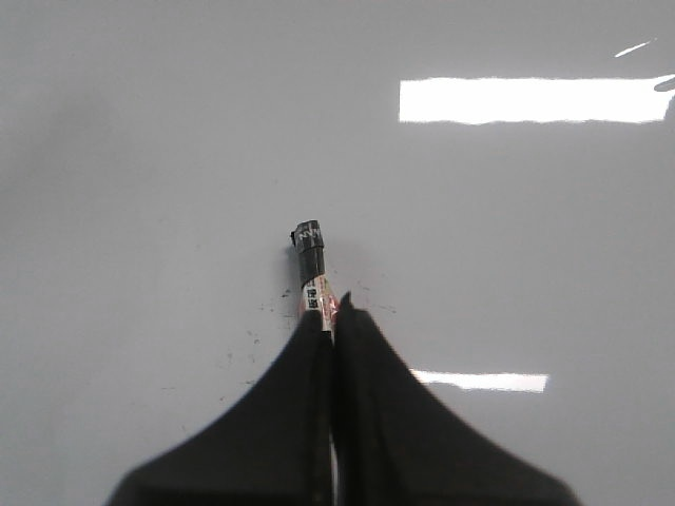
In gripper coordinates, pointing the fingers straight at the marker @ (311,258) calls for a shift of 1.5 centimeters left and 7.1 centimeters down.
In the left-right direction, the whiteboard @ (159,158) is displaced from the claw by 13.4 centimeters left.
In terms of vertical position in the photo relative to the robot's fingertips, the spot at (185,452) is further down.
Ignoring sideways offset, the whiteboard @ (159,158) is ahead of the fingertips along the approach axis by 30.4 centimeters.
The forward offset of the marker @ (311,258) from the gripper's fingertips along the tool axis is 23.3 centimeters.
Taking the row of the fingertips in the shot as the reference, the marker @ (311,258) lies above it.
